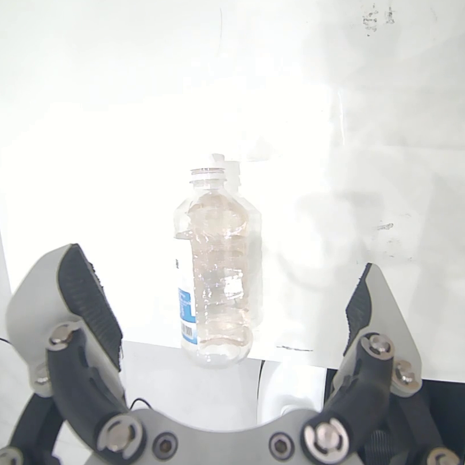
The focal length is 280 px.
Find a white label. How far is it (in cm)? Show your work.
Position in the image: (184, 257)
Endpoints: (182, 239), (189, 343)
Size in pixels = sqrt((189 - 182)**2 + (343 - 239)**2) = 104 px
Actual size ~ 8.9 cm
Distance from the camera = focal length * actual size / size in pixels = 280 * 8.9 / 104 = 24.0 cm
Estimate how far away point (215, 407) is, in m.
1.094
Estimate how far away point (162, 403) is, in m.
1.141
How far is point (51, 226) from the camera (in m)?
0.311
